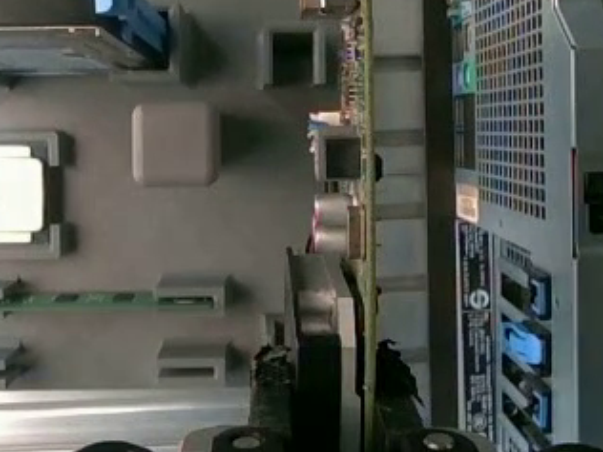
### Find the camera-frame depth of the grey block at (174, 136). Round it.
about 26cm

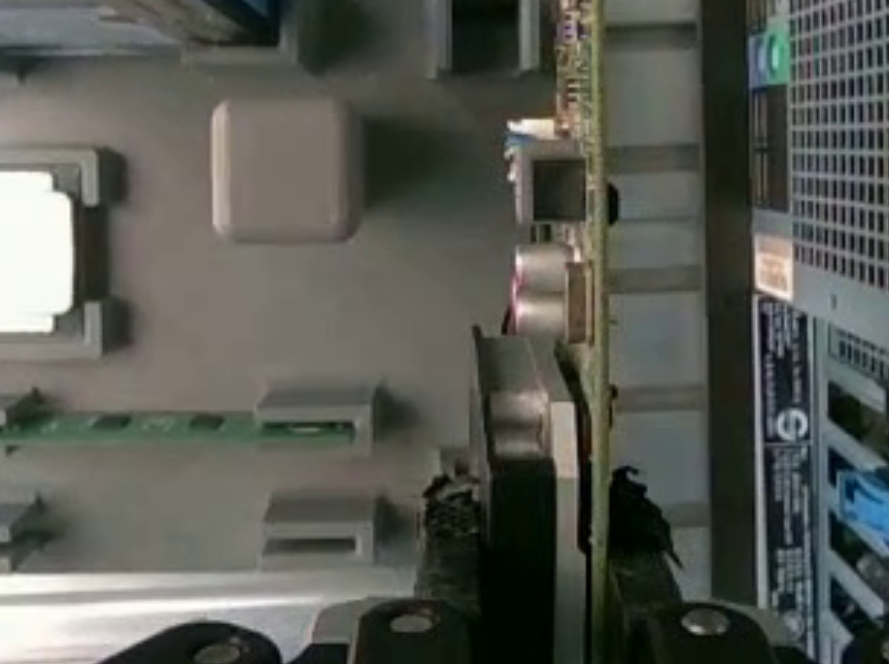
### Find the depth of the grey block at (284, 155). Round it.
about 23cm

